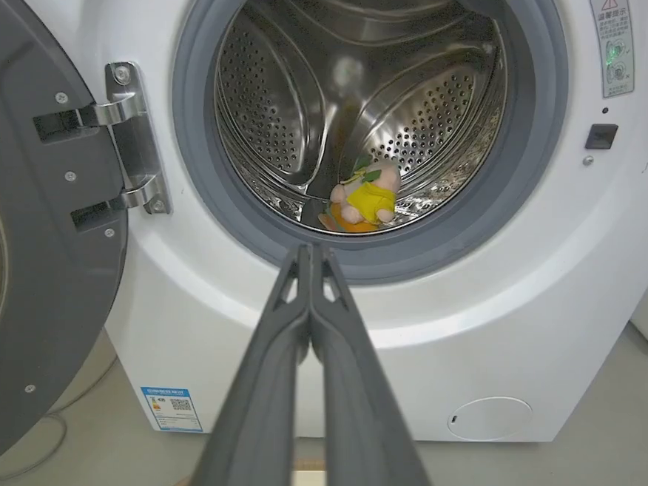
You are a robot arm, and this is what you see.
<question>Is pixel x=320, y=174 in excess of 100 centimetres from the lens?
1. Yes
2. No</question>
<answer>2</answer>
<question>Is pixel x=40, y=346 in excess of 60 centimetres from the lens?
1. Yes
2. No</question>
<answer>2</answer>
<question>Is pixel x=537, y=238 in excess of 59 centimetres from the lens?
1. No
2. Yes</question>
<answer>1</answer>
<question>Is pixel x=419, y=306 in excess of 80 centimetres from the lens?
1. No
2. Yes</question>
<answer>1</answer>
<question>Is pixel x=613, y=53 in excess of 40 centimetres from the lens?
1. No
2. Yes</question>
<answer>1</answer>
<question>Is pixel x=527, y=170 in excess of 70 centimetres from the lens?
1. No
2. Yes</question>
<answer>1</answer>
